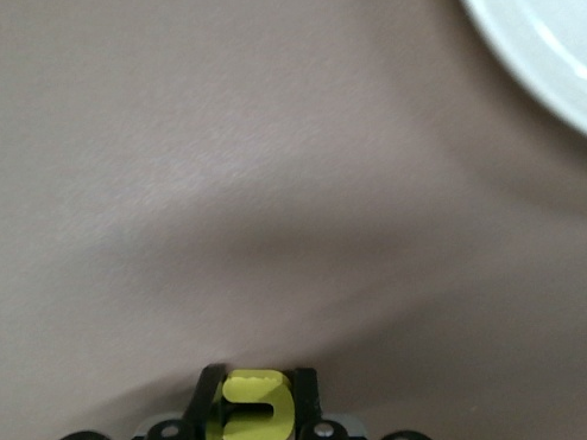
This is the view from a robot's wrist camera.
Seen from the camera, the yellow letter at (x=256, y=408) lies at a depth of six inches.
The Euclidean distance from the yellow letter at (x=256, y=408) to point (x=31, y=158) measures four inches.
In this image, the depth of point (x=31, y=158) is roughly six inches.
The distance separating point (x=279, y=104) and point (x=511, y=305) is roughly four inches.
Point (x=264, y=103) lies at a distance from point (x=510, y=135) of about three inches.
